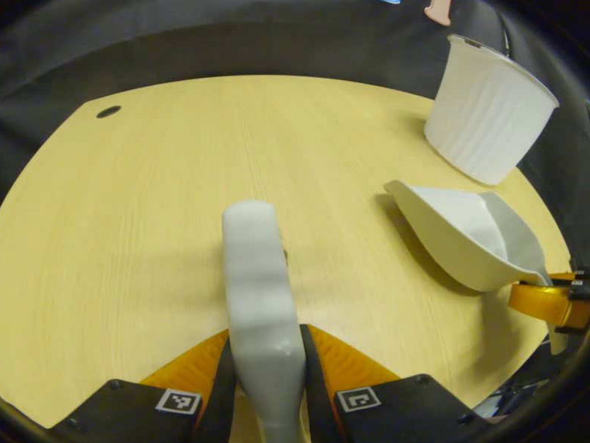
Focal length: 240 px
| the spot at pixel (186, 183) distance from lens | 0.240 meters |
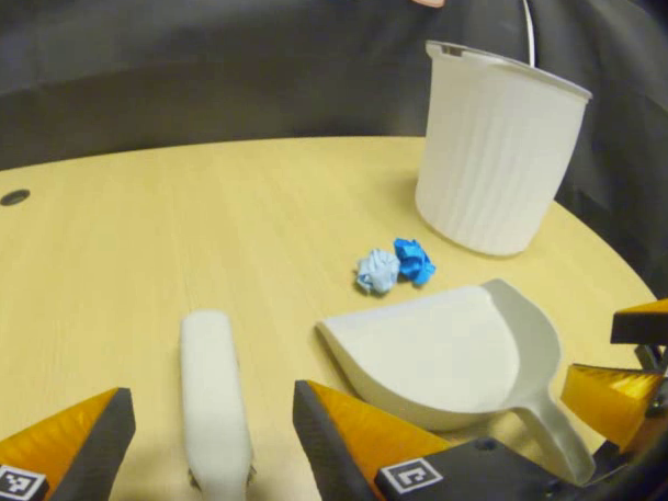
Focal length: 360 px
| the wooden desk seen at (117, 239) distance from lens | 0.358 meters |
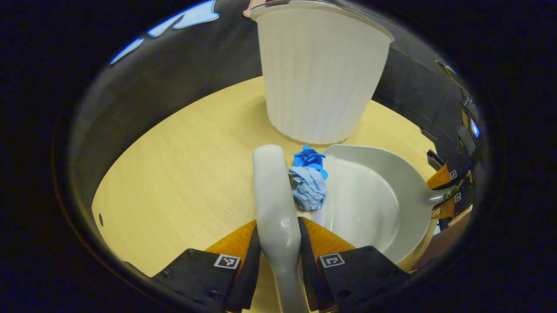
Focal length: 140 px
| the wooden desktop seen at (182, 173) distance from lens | 0.214 meters |
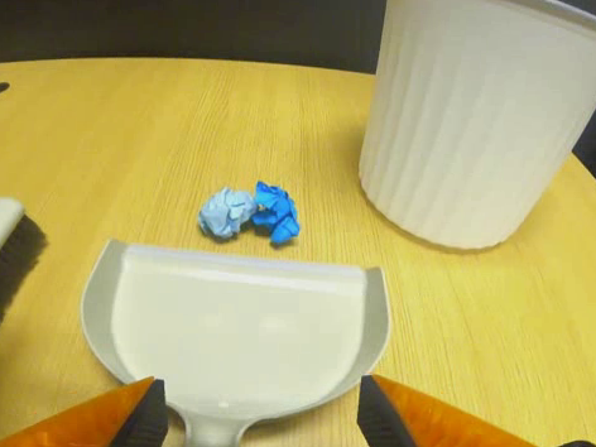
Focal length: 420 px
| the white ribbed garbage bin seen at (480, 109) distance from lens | 0.252 meters |
